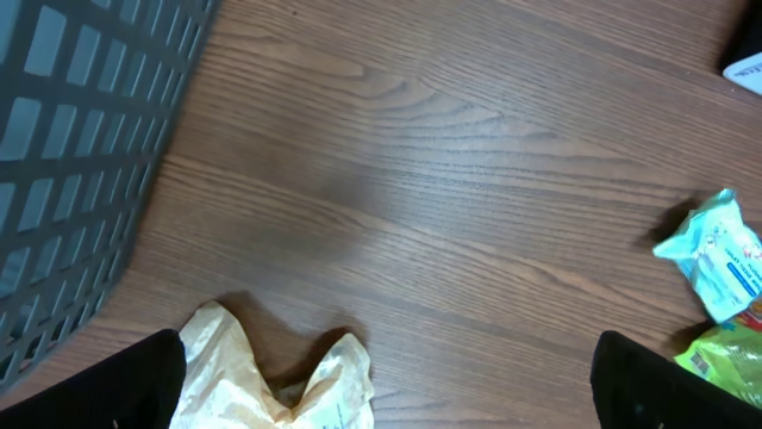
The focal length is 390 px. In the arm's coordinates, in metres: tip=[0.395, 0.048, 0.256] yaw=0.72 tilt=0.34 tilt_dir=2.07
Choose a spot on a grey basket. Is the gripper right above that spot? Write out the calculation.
Grey basket: pixel (99, 55)
Spot straight below the gripper: (361, 216)
Gap right in the picture ≈ -0.128 m
Gap up in the picture ≈ 0.098 m
Picture right, in the arm's axes = (cos(yaw), sin(yaw)) = (cos(0.72), sin(0.72)) = (0.752, 0.659)
Picture up, in the arm's axes = (-sin(yaw), cos(yaw)) = (-0.659, 0.752)
Move = gap right × picture right + gap up × picture up = -0.128 × (0.752, 0.659) + 0.098 × (-0.659, 0.752) = (-0.161, -0.011) m
New position = tip + move = (0.395, 0.048) + (-0.161, -0.011) = (0.234, 0.037) m
Distance to move = √((-0.161)² + (-0.011)²) = 0.161 m
Lined up (within 0.02 m)? 0.161 ≥ 0.02, so no
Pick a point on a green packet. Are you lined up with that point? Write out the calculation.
Green packet: pixel (720, 358)
Spot straight below the gripper: (361, 216)
Gap right in the picture ≈ 0.348 m
Gap up in the picture ≈ -0.134 m
Picture right, in the arm's axes = (cos(yaw), sin(yaw)) = (cos(0.72), sin(0.72)) = (0.752, 0.659)
Picture up, in the arm's axes = (-sin(yaw), cos(yaw)) = (-0.659, 0.752)
Move = gap right × picture right + gap up × picture up = 0.348 × (0.752, 0.659) + (-0.134) × (-0.659, 0.752) = (0.350, 0.129) m
New position = tip + move = (0.395, 0.048) + (0.350, 0.129) = (0.745, 0.177) m
Distance to move = √(0.350² + 0.129²) = 0.373 m
Lined up (within 0.02 m)? 0.373 ≥ 0.02, so no
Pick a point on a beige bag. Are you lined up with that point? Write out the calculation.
Beige bag: pixel (226, 398)
Spot straight below the gripper: (361, 216)
Gap right in the picture ≈ -0.109 m
Gap up in the picture ≈ -0.141 m
Picture right, in the arm's axes = (cos(yaw), sin(yaw)) = (cos(0.72), sin(0.72)) = (0.752, 0.659)
Picture up, in the arm's axes = (-sin(yaw), cos(yaw)) = (-0.659, 0.752)
Move = gap right × picture right + gap up × picture up = -0.109 × (0.752, 0.659) + (-0.141) × (-0.659, 0.752) = (0.011, -0.178) m
New position = tip + move = (0.395, 0.048) + (0.011, -0.178) = (0.406, -0.130) m
Distance to move = √(0.011² + (-0.178)²) = 0.178 m
Lined up (within 0.02 m)? 0.178 ≥ 0.02, so no
